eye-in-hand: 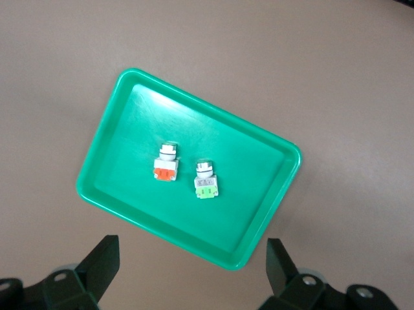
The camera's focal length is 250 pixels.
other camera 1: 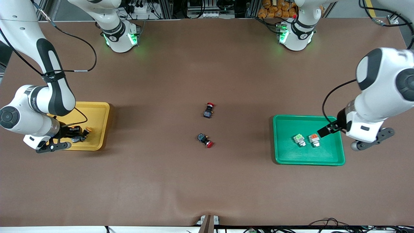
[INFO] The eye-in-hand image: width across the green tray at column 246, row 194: 33.5 centimeters
